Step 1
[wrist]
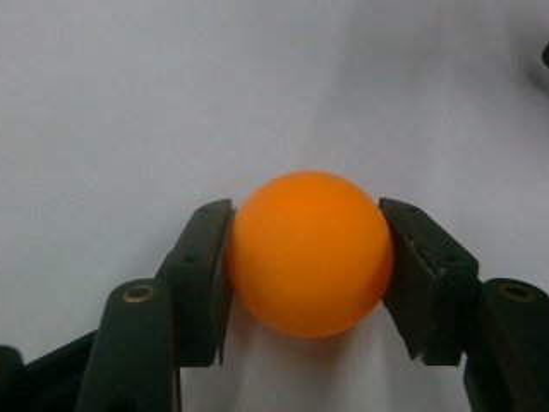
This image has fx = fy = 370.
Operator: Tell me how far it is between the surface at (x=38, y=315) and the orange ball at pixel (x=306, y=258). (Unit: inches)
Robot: 3.0 in
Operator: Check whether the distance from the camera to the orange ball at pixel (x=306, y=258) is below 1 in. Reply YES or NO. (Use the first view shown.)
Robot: NO
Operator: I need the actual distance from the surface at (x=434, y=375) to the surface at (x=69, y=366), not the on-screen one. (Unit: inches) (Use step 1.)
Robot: 3.6 in
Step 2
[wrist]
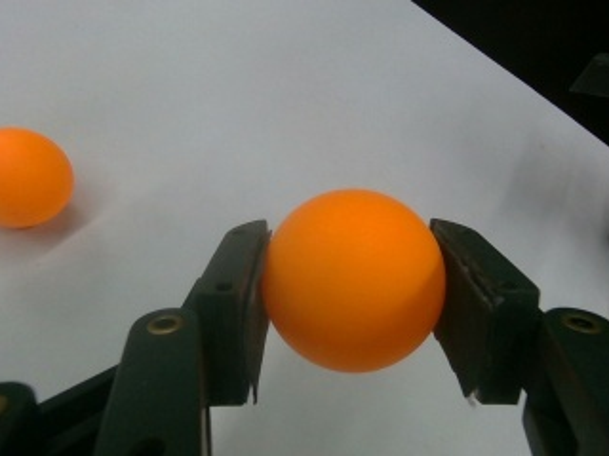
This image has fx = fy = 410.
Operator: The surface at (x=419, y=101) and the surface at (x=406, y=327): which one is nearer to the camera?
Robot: the surface at (x=406, y=327)
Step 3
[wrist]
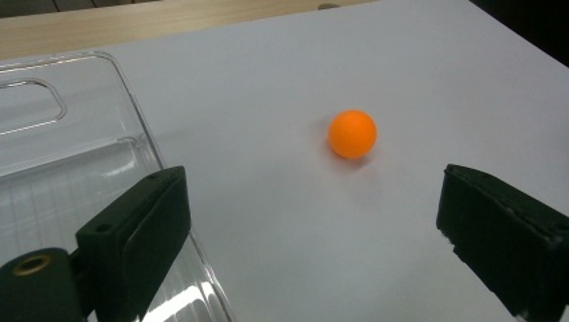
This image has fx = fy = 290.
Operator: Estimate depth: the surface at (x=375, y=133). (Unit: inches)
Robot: 9.3 in
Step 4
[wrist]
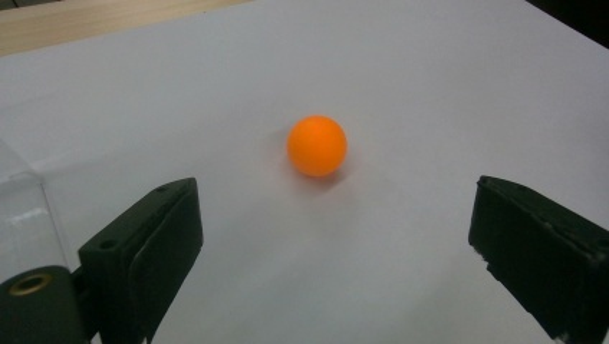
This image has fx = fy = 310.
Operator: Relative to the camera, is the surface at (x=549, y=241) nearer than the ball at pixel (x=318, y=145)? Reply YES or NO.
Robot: YES
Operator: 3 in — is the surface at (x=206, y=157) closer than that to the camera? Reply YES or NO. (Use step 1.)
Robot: NO
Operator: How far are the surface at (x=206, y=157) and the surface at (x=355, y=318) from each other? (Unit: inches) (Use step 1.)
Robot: 3.1 in
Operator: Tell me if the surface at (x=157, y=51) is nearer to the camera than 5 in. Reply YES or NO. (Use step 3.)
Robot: NO
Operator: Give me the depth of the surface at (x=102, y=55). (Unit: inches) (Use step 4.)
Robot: 10.0 in
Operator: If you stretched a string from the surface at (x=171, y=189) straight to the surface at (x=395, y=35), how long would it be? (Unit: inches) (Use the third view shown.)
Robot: 15.6 in
